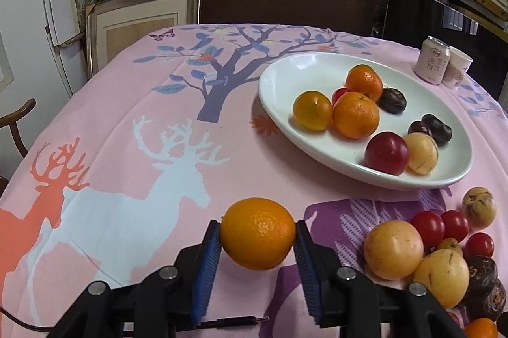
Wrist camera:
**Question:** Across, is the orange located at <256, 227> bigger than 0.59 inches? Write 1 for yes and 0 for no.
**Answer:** 1

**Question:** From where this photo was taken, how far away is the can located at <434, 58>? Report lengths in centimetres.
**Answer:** 34.2 centimetres

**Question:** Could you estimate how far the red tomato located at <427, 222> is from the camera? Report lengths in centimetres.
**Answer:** 14.2 centimetres

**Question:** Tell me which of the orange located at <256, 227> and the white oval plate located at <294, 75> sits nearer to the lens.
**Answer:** The orange

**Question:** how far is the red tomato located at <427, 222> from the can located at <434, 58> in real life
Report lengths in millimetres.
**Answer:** 390 millimetres

